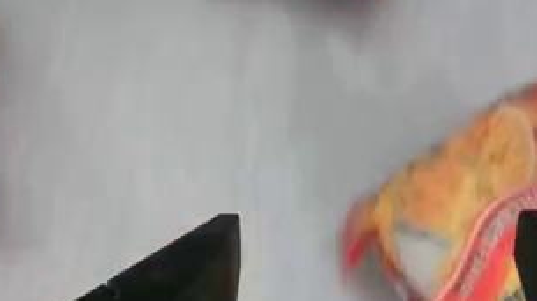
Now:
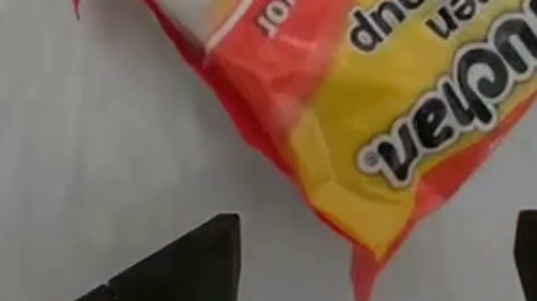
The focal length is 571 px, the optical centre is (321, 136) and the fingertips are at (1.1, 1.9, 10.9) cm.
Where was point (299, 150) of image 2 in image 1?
out of view
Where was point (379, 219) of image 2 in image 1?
out of view
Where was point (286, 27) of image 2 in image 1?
[470, 298]
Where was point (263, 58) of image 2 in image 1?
out of view
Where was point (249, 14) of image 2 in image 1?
[452, 290]
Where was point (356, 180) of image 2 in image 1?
out of view
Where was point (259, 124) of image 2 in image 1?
out of view
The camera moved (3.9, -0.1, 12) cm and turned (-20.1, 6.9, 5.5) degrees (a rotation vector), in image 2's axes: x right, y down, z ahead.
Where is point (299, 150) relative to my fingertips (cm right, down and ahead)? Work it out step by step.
Match in image 1: out of view, so can't triangulate
Estimated depth ≈ 11.1 cm
Right of the camera = (x - centre x) * depth / focal length = (299 - 321) * 11.1 / 571 = -0.4 cm
Down from the camera = (y - centre y) * depth / focal length = (150 - 136) * 11.1 / 571 = 0.3 cm
Offset = (right, down, depth) - fingertips = (-0.4, 0.3, 11.1) - (1.1, 1.9, 10.9) = (-1.5, -1.6, 0.2) cm
Is that point where the fingertips would close? maybe
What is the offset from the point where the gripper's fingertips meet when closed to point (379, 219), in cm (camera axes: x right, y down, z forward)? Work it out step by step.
Match in image 1: out of view, so can't triangulate
Estimated depth ≈ 11.5 cm
Right of the camera = (x - centre x) * depth / focal length = (379 - 321) * 11.5 / 571 = 1.2 cm
Down from the camera = (y - centre y) * depth / focal length = (219 - 136) * 11.5 / 571 = 1.7 cm
Offset = (right, down, depth) - fingertips = (1.2, 1.7, 11.5) - (1.1, 1.9, 10.9) = (0.1, -0.2, 0.6) cm
Is that point where the fingertips would close? maybe
